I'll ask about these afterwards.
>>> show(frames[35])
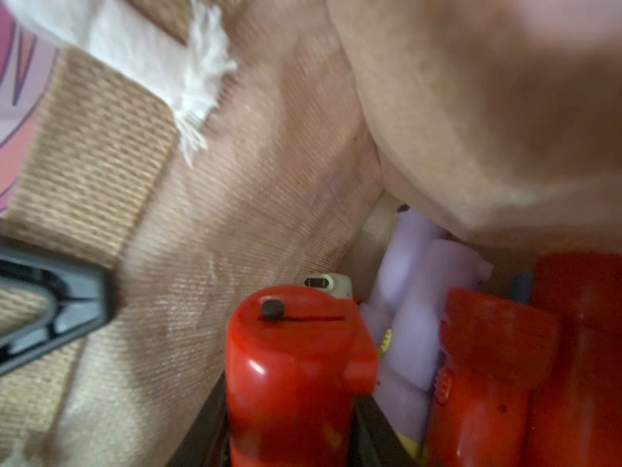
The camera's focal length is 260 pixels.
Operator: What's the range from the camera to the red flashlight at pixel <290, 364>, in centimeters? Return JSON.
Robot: {"result_cm": 6.0}
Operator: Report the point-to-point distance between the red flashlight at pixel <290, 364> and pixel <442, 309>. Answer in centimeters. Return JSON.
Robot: {"result_cm": 13.3}
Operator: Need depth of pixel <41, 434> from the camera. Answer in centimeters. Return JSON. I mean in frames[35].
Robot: {"result_cm": 7.9}
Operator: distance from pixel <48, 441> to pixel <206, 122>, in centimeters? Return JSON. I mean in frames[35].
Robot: {"result_cm": 11.2}
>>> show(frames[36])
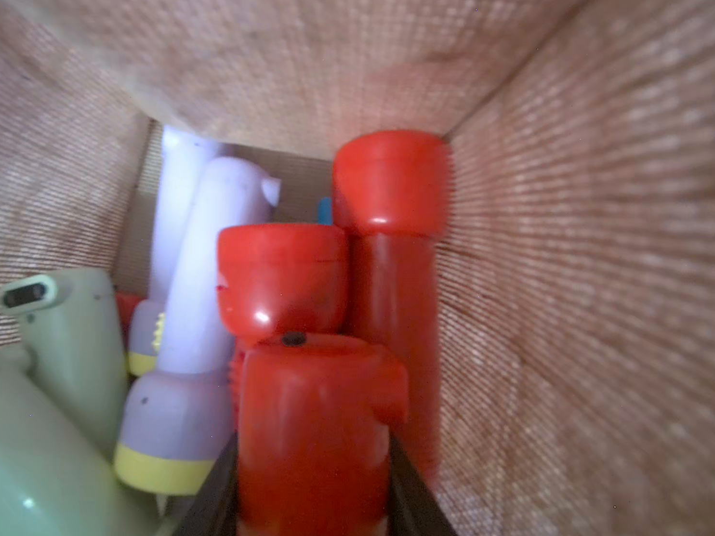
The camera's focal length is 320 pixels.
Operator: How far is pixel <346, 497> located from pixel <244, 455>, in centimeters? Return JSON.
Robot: {"result_cm": 2.3}
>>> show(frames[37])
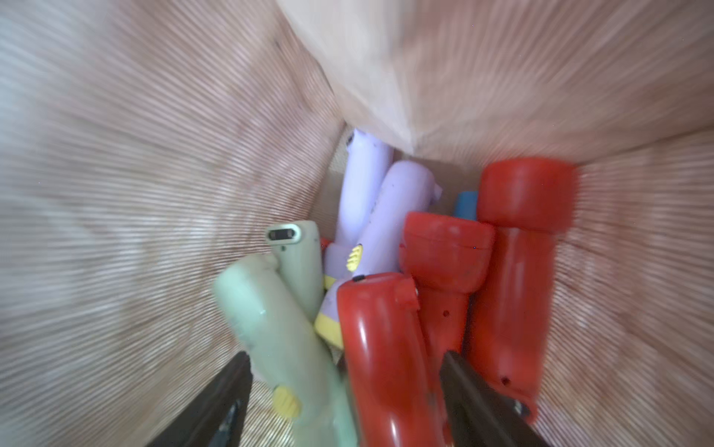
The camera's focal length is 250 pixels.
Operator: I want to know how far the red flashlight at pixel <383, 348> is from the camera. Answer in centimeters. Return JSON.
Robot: {"result_cm": 10.2}
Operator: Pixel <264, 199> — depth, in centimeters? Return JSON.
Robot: {"result_cm": 16.7}
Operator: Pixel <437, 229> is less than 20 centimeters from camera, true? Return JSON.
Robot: {"result": true}
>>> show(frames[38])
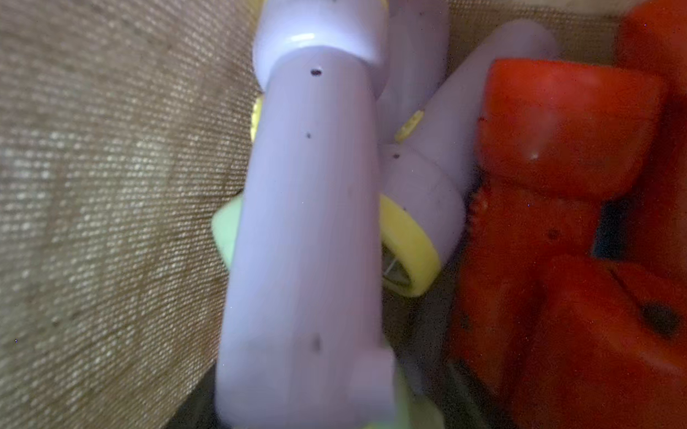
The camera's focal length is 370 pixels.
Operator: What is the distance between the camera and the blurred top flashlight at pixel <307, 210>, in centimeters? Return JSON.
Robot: {"result_cm": 8.0}
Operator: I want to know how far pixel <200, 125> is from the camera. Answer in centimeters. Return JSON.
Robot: {"result_cm": 12.0}
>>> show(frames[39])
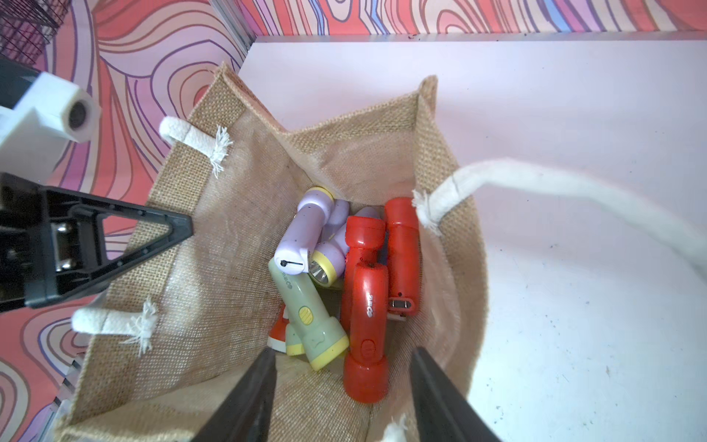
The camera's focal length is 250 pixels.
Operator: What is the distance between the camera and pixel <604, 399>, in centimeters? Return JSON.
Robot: {"result_cm": 25.0}
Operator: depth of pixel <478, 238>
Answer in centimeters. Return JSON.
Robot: {"result_cm": 11.9}
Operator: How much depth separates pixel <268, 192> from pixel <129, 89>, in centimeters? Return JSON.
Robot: {"result_cm": 17.4}
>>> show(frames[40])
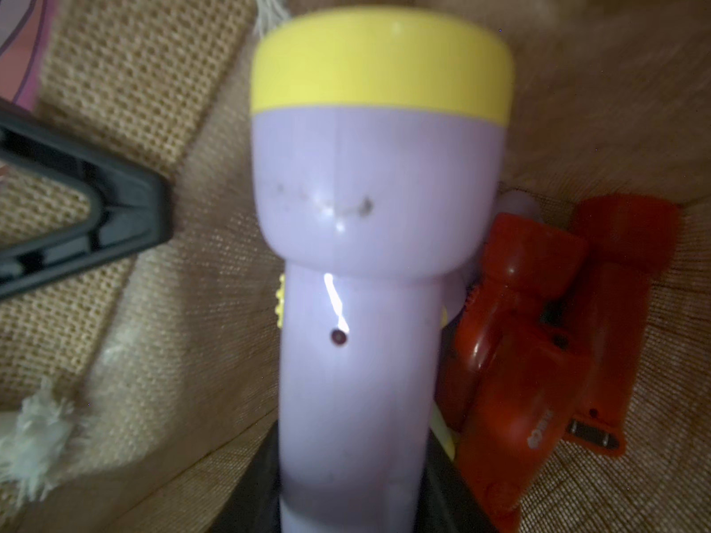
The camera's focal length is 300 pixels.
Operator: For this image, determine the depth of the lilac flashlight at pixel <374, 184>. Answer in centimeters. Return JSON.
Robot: {"result_cm": 5.0}
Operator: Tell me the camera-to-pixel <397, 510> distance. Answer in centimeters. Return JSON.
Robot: {"result_cm": 6.9}
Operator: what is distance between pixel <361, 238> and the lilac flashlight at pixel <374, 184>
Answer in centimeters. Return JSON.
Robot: {"result_cm": 0.9}
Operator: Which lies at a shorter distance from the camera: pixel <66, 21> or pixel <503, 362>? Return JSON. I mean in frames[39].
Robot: {"result": "pixel <503, 362>"}
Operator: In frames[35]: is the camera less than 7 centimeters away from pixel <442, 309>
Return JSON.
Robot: {"result": false}
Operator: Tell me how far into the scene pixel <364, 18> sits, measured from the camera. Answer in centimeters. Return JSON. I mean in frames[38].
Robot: {"result_cm": 9.5}
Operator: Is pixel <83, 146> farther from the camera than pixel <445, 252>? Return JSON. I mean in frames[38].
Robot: {"result": false}
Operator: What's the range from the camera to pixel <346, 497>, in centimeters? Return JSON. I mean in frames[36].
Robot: {"result_cm": 6.6}
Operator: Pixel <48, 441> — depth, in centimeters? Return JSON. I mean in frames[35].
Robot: {"result_cm": 8.1}
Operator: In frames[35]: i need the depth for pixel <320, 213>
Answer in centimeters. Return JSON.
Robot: {"result_cm": 16.1}
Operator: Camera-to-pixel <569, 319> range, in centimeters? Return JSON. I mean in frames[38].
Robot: {"result_cm": 8.5}
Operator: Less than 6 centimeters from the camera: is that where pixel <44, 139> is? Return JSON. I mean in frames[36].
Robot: {"result": false}
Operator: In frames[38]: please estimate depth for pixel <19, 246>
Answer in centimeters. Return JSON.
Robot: {"result_cm": 8.1}
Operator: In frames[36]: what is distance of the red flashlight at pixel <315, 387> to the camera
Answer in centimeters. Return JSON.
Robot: {"result_cm": 6.6}
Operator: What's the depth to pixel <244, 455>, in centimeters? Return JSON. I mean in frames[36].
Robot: {"result_cm": 6.7}
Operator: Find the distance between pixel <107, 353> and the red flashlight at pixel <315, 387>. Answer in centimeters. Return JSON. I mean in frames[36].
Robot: {"result_cm": 11.3}
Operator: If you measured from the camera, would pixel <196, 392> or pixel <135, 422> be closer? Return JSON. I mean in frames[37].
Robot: {"result": "pixel <135, 422>"}
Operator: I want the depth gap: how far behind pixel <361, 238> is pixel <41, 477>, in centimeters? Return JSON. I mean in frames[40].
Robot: {"result_cm": 3.5}
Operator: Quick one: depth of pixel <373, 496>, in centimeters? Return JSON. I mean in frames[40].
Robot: {"result_cm": 6.5}
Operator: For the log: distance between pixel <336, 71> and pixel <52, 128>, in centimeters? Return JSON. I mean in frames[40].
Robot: {"result_cm": 7.7}
